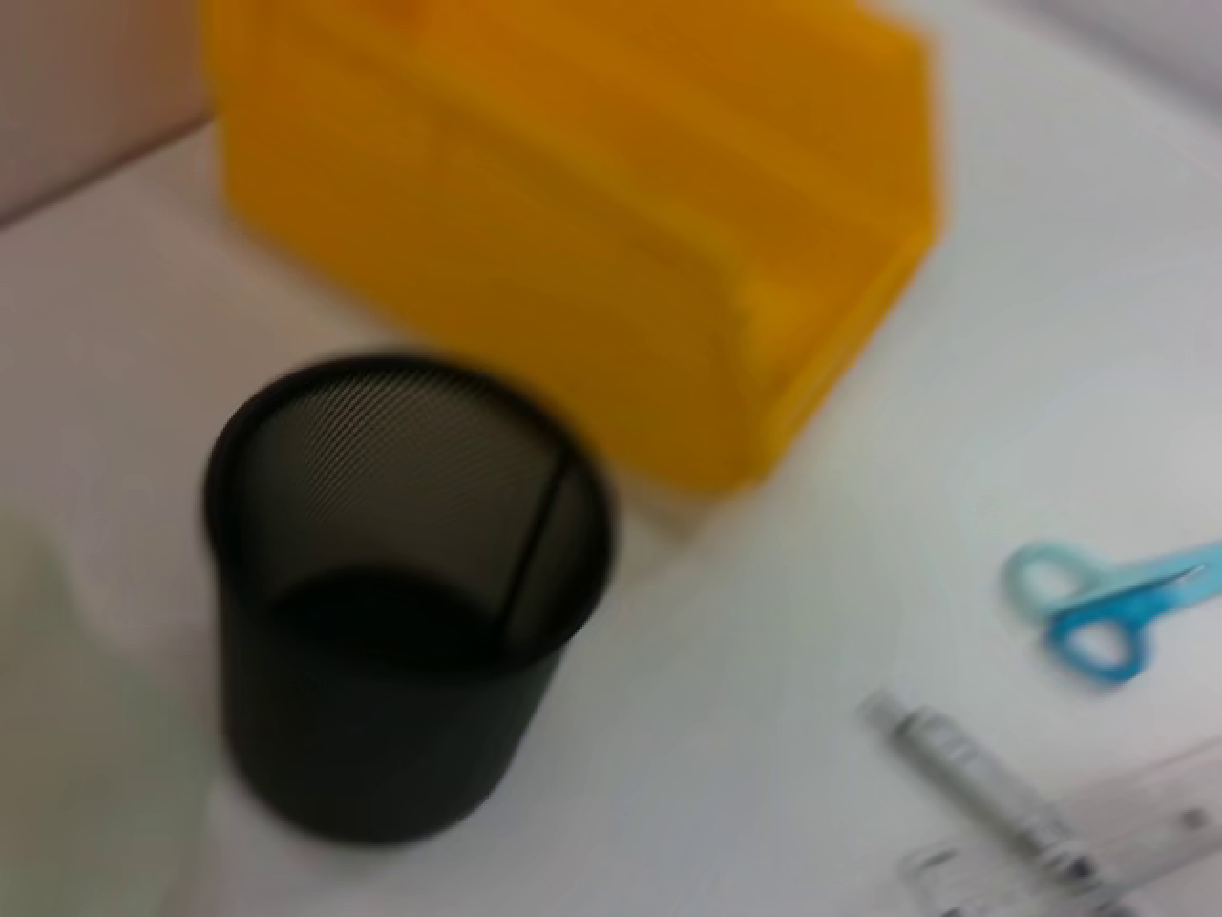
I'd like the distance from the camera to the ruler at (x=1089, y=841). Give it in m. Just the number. 0.347
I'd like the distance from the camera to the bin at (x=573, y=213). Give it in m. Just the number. 0.311
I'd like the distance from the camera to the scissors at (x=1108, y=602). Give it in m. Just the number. 0.399
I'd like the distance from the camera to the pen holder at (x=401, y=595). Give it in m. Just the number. 0.328
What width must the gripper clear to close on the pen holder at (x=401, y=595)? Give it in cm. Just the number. 8.0
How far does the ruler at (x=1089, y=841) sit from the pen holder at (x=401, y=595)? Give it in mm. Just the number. 214
